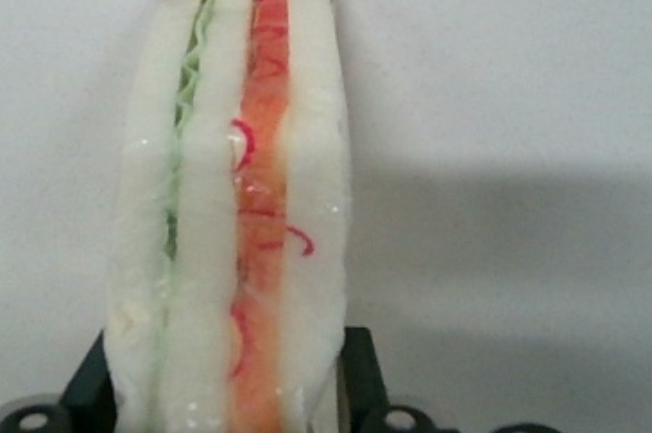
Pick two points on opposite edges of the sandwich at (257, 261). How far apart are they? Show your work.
Actual size ≈ 4.6 cm
Endpoints: (111, 256), (345, 265)
Size in the image = √((345 - 111)² + (265 - 256)²) = 234 px
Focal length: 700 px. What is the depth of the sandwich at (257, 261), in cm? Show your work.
Depth = focal length × actual size / size in the image = 700 × 4.6 / 234 = 13.8 cm
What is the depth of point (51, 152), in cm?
21.1
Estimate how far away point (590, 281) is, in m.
0.200
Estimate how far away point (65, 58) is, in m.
0.207
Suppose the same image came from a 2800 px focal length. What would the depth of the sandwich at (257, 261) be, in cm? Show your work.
Depth = focal length × actual size / size in the image = 2800 × 4.6 / 234 = 55.0 cm
